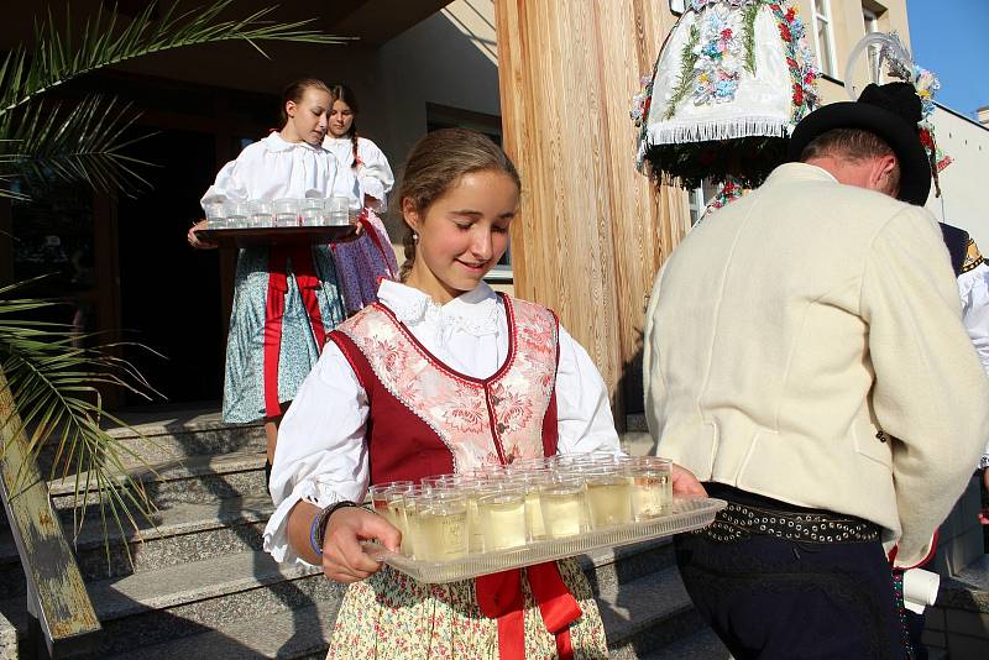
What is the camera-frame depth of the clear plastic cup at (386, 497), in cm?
127.1
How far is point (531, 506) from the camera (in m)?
1.237
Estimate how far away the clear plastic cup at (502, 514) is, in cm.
120.2
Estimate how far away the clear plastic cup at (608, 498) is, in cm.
130.7
